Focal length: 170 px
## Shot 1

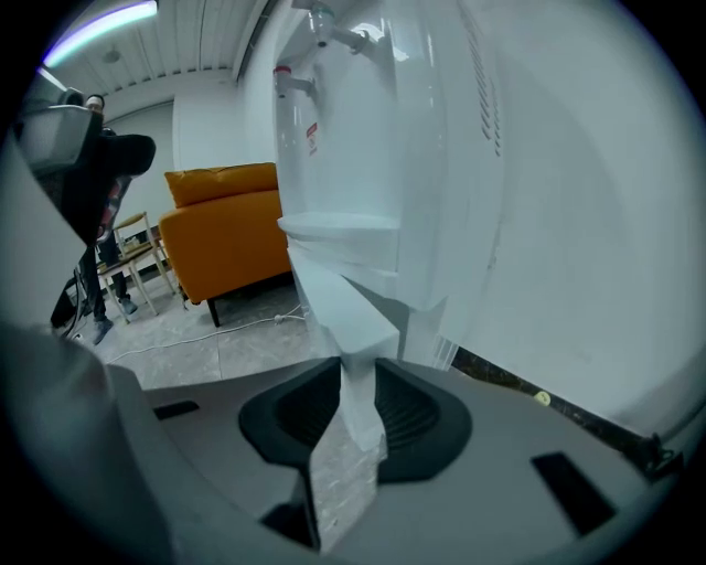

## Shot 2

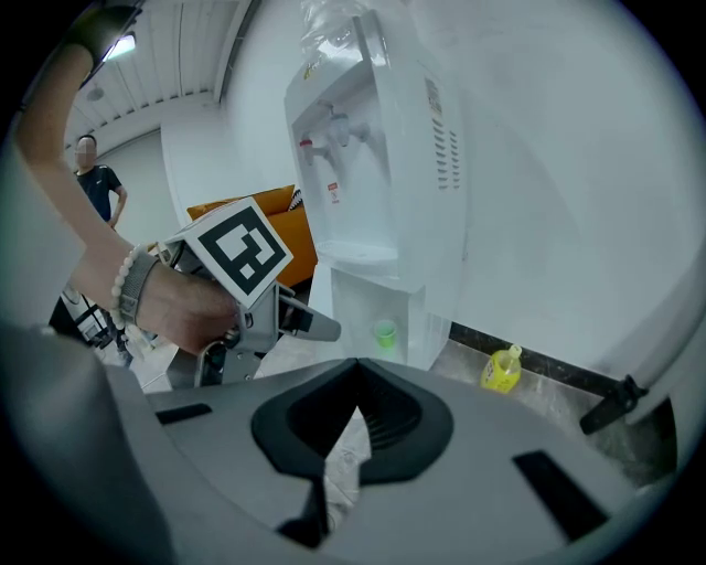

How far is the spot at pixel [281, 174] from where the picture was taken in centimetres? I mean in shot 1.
It's 25 cm away.

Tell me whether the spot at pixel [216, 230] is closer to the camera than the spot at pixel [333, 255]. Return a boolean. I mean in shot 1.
False

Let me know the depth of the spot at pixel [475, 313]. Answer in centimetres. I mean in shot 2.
It's roughly 48 cm from the lens.

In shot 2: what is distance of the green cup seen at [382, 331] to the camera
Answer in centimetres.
Around 54 cm.

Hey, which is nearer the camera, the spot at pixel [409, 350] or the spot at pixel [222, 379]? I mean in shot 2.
The spot at pixel [222, 379] is nearer the lens.

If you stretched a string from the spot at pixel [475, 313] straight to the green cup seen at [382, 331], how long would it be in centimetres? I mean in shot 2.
It's about 32 cm.

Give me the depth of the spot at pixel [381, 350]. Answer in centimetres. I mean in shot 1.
About 11 cm.

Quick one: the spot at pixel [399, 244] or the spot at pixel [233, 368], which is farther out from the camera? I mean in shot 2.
The farther one is the spot at pixel [399, 244].

